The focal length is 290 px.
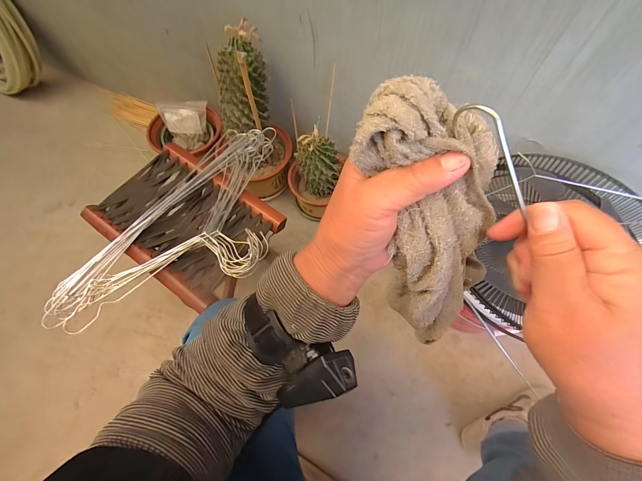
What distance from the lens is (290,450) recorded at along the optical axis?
38.1cm

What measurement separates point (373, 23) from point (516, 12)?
229 mm

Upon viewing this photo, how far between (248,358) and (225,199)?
38.5 cm

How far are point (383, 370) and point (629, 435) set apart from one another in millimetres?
609

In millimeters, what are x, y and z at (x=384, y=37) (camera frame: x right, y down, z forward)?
(120, -383, 545)

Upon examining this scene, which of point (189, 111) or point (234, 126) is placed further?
point (189, 111)

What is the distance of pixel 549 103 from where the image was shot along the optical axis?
0.49 meters

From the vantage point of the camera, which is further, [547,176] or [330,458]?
[330,458]

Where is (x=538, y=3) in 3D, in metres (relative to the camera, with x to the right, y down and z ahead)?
(0.304, -0.331, 0.403)

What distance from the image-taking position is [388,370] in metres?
0.71

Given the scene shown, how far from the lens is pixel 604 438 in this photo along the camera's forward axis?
0.493 feet

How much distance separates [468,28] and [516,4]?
0.07 m

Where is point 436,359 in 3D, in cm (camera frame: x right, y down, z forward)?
(28.6, 29.4, 71.2)

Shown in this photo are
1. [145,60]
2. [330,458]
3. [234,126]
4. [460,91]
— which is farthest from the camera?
[145,60]

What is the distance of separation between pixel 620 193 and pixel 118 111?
5.745ft

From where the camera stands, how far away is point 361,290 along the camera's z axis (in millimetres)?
760

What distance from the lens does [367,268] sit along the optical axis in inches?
8.67

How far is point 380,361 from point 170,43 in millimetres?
1109

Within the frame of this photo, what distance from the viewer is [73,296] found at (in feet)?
1.44

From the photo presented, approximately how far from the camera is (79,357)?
74.4cm

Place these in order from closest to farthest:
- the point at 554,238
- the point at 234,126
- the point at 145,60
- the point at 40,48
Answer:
the point at 554,238
the point at 234,126
the point at 145,60
the point at 40,48

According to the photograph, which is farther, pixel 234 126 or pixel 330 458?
pixel 234 126

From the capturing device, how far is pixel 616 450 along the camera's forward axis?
14.9 cm
